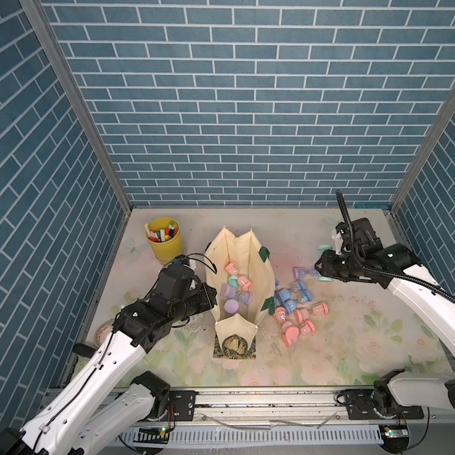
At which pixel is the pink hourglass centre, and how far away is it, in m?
(244, 283), 0.936 m
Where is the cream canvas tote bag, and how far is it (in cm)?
(241, 274), 100.3 cm
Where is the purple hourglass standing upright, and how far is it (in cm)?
(231, 306), 83.1 cm
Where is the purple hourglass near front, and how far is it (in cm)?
(245, 297), 91.4 cm
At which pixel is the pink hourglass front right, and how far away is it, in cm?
(322, 307), 90.2 cm
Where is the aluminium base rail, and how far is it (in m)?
(228, 421), 0.736 m
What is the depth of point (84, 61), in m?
0.821
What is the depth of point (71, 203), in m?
0.879
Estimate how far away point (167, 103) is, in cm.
92.0
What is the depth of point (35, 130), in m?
0.734
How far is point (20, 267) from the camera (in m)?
0.679
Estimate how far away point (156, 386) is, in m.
0.654
